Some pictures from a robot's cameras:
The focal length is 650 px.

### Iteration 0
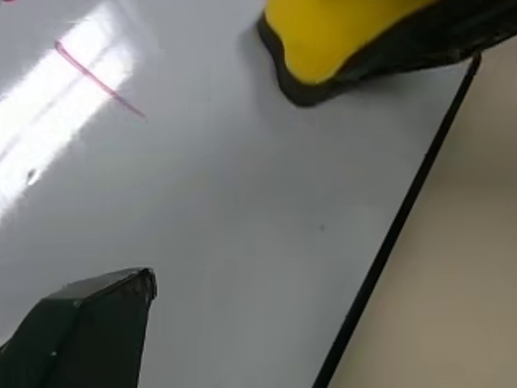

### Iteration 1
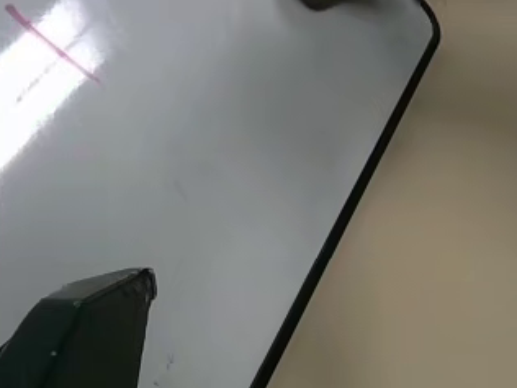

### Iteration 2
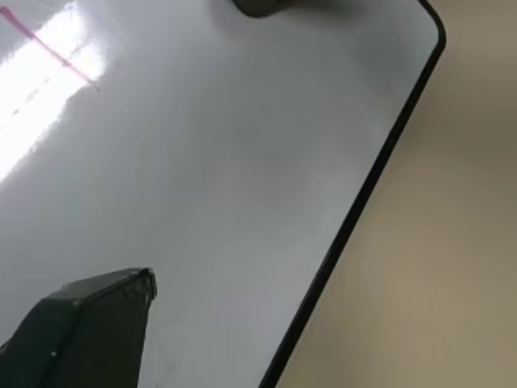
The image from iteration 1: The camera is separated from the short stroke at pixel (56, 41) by 18.7 cm.
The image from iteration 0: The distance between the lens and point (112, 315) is 8.5 cm.
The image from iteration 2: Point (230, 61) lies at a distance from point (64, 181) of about 6.8 cm.
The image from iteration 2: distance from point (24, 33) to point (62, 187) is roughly 4.2 cm
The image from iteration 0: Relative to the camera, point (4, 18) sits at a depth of 18.9 cm.
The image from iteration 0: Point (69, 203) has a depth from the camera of 18.0 cm.
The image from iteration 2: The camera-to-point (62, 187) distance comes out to 16.8 cm.
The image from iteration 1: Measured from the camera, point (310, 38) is 24.0 cm away.
